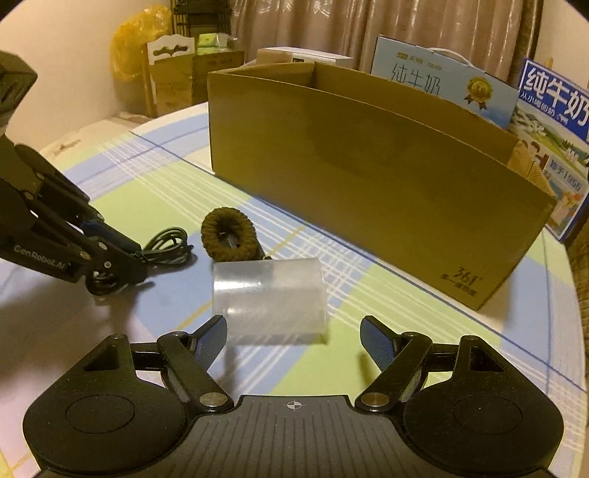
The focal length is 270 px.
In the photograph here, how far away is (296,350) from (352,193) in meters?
0.13

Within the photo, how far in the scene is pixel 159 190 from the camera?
0.29m

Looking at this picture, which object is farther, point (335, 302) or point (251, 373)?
point (335, 302)

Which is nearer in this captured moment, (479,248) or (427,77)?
(479,248)

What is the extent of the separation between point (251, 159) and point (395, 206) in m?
0.15

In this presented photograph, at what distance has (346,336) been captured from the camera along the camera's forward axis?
189 mm

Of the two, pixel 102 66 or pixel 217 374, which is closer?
pixel 217 374

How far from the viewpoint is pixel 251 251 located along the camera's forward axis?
0.648ft

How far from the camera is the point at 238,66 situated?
3.723 feet

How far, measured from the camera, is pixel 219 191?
0.989ft

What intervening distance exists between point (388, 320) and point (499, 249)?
106 mm

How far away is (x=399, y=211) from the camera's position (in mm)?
209

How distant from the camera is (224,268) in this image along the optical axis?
0.579 ft

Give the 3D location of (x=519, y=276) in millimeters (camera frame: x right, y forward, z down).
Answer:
(274, 253, 27)

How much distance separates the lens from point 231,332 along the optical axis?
161mm

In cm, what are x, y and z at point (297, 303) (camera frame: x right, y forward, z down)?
(0.2, 16.4, 2.9)

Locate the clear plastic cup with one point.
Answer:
(271,300)
